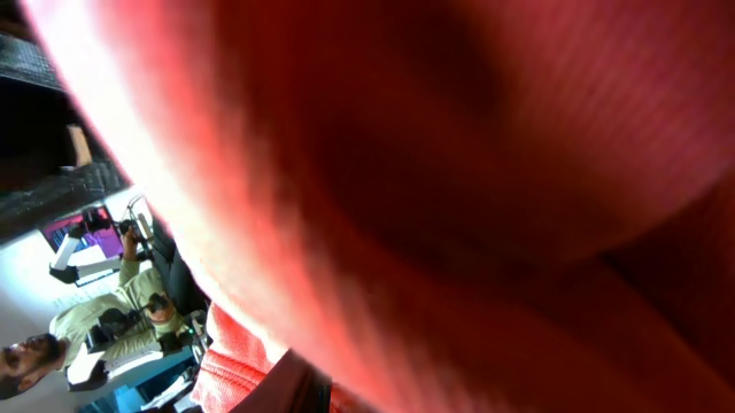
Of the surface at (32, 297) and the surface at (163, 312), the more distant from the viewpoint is the surface at (32, 297).
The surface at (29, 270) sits 2.08 m from the camera.
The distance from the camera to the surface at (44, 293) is 2.09 m.
